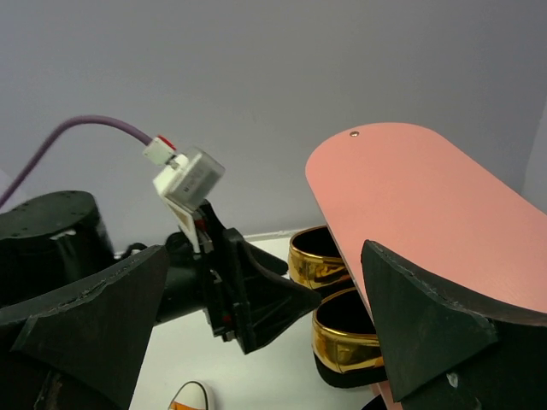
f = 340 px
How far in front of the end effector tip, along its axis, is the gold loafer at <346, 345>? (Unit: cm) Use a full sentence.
The axial distance from the jaws to the gold loafer at <346, 345> is 2.9cm.
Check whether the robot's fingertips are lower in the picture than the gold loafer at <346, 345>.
No.
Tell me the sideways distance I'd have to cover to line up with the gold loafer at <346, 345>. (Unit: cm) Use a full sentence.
The side-to-side move that centers the gripper on the gold loafer at <346, 345> is 7.7cm right.
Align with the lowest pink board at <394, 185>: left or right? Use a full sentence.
For alignment with the lowest pink board at <394, 185>, the direction of travel is right.
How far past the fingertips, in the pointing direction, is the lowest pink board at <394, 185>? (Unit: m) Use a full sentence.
The gripper's remaining advance to be level with the lowest pink board at <394, 185> is 0.169m.
